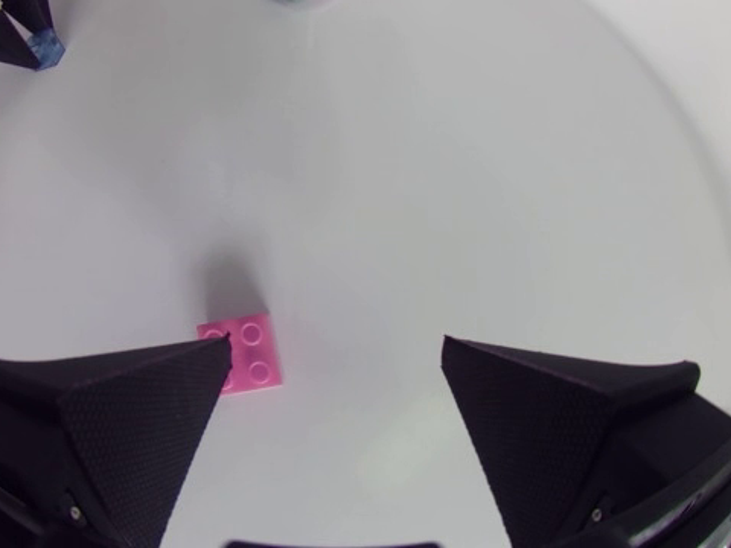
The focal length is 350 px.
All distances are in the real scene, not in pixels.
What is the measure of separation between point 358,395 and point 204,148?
152 mm

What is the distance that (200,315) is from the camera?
0.151 metres

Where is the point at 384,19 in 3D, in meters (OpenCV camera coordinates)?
(0.018, -0.191, 0.210)

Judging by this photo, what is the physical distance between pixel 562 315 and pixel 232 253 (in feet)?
0.623

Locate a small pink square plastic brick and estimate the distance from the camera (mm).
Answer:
[245,353], 134 mm

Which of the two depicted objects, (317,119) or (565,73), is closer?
(317,119)

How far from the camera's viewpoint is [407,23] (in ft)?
0.697

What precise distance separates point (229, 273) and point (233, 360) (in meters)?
0.045

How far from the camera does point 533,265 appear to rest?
0.617 ft

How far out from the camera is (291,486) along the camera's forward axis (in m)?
0.143

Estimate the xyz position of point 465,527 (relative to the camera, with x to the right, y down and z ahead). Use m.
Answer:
(0.059, 0.144, 0.152)

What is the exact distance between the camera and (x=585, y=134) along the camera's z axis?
0.732 ft

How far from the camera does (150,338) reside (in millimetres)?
144

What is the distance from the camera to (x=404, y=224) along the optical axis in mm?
178

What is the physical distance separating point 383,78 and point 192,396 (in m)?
0.204

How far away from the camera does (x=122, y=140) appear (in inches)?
6.24

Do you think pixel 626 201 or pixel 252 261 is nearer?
pixel 252 261

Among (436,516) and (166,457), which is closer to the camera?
(166,457)
